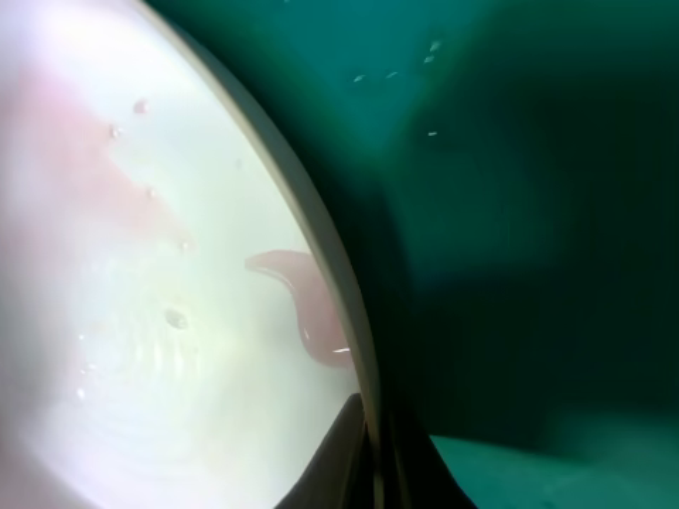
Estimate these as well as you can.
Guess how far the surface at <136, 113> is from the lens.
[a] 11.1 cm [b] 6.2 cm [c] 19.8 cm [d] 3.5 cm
[a] 11.1 cm
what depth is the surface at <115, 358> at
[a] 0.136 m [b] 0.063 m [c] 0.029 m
[a] 0.136 m
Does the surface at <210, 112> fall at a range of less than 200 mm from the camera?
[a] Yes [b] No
[a] Yes
